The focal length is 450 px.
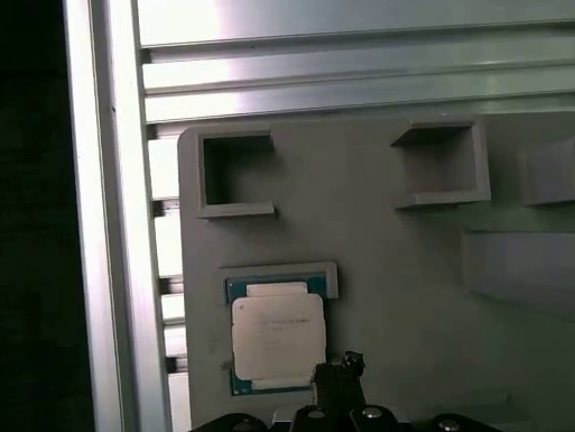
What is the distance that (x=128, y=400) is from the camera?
22.9cm

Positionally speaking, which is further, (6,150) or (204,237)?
(6,150)

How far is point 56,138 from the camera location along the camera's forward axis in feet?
3.491

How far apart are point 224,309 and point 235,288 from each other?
0.017 meters

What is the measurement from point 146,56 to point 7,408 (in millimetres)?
1125

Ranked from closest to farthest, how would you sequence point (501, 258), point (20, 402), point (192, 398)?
point (501, 258)
point (192, 398)
point (20, 402)

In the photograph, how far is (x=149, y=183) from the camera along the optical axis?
231mm

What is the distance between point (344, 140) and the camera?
227 mm

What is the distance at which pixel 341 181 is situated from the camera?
0.741 ft

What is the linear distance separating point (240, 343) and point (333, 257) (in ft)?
0.202

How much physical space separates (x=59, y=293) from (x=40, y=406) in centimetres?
26.3

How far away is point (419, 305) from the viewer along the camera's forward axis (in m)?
0.225

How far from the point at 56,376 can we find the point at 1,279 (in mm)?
258

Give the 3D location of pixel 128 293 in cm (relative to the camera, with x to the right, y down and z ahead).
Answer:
(-8.1, 3.9, 23.0)

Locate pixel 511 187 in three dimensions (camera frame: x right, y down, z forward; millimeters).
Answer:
(118, -15, 227)

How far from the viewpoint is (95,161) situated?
0.230m

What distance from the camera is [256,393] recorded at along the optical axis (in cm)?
21.0

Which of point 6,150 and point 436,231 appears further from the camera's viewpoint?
point 6,150

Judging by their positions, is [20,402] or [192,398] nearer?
[192,398]

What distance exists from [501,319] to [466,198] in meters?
0.079

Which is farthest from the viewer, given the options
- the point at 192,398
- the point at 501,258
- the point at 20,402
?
the point at 20,402

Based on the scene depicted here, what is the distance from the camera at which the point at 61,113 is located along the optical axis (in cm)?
106.4

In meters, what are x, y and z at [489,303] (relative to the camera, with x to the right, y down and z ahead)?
(0.104, 0.045, 0.225)
